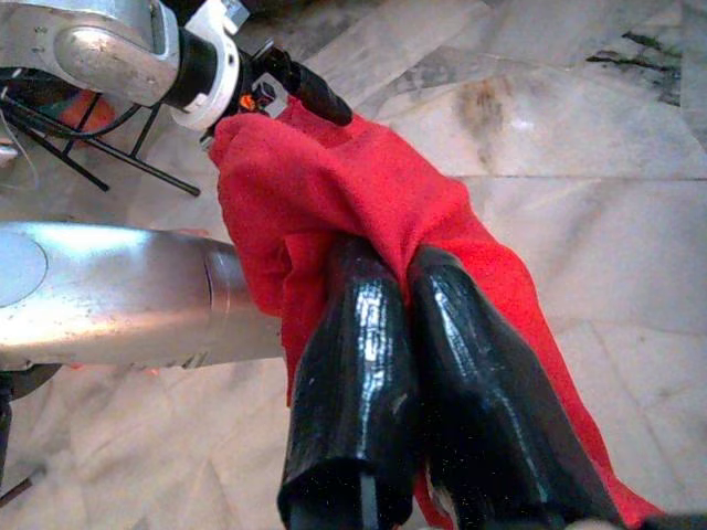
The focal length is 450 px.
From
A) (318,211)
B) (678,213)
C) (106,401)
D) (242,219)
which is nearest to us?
(318,211)

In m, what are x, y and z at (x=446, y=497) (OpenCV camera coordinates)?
(0.013, 0.033, 0.063)

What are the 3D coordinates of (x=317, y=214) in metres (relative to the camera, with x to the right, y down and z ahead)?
(-0.007, -0.009, 0.090)

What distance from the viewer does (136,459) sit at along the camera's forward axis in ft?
3.221

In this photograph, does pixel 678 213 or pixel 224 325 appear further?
pixel 678 213

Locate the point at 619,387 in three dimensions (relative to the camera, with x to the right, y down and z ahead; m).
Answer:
(0.401, 0.189, 0.670)

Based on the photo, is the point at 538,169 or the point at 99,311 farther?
the point at 538,169

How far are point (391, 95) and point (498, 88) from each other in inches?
9.98

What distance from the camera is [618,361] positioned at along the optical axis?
2.244 ft

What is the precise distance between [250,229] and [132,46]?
208mm

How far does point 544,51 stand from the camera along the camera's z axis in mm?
959

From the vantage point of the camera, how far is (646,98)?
842 mm

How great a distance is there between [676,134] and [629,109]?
0.307 feet

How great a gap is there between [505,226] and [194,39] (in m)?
0.690

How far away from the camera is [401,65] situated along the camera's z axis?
1112mm

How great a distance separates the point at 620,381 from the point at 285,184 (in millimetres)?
740

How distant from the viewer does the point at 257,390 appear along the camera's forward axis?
36.86 inches

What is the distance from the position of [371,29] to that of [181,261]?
1137 millimetres

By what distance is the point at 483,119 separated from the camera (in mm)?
954

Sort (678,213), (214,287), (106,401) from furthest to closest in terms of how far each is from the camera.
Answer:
(106,401) > (678,213) > (214,287)

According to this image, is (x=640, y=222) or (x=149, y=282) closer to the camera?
(x=149, y=282)

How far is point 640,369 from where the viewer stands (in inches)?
26.31

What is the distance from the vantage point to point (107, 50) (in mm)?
248
